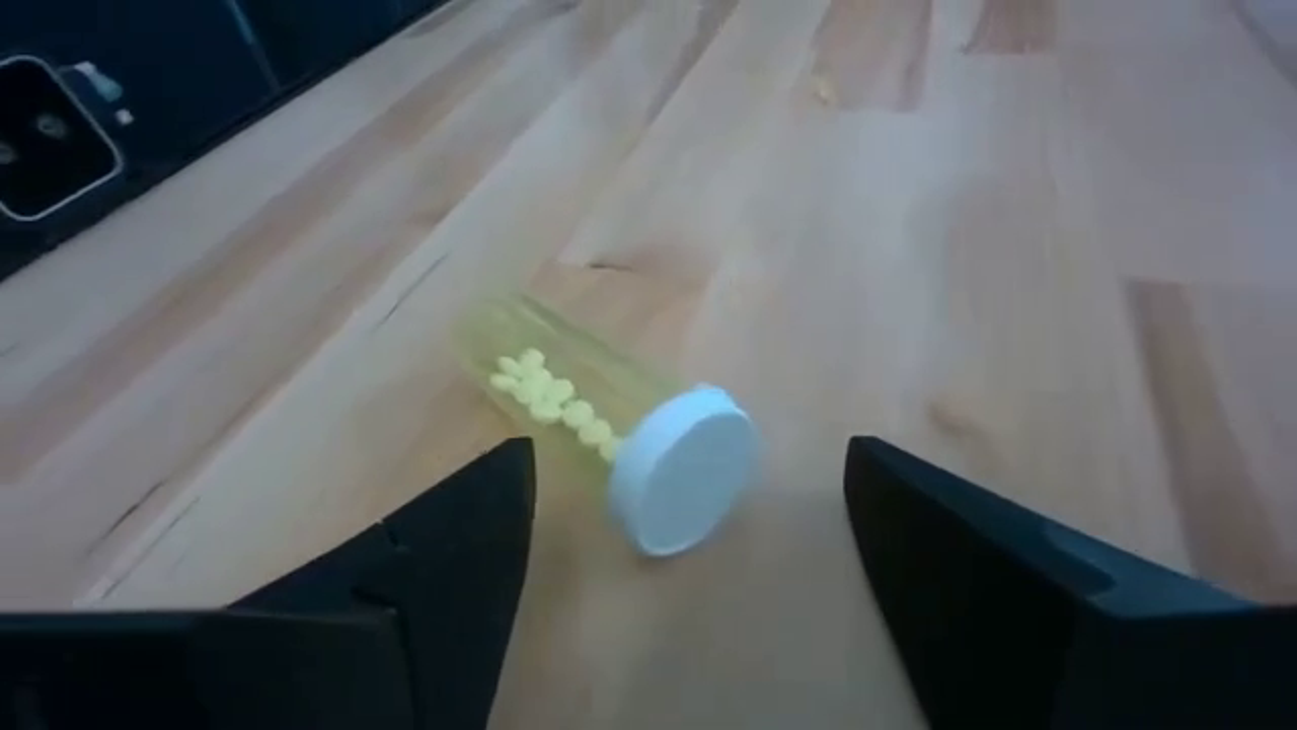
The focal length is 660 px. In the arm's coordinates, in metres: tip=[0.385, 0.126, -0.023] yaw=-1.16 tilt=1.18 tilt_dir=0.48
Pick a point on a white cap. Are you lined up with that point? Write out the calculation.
White cap: pixel (685, 457)
Where the gripper would land if lowered straight down: (707, 470)
Error right in the image ≈ -0.002 m
Error up in the image ≈ -0.006 m
Image right, in the arm's axes = (cos(yaw), sin(yaw)) = (cos(-1.16), sin(-1.16)) = (0.399, -0.917)
Image up, in the arm's axes = (-sin(yaw), cos(yaw)) = (0.917, 0.399)
Move = error right · image right + error up · image up = -0.002 · (0.399, -0.917) + (-0.006) · (0.917, 0.399) = (-0.006, -0.001) m
Target = tip + move = (0.385, 0.126) + (-0.006, -0.001) = (0.379, 0.125) m
Distance to move = √((-0.006)² + (-0.001)²) = 0.006 m
Lined up (within 0.02 m)? 0.006 < 0.02, so yes
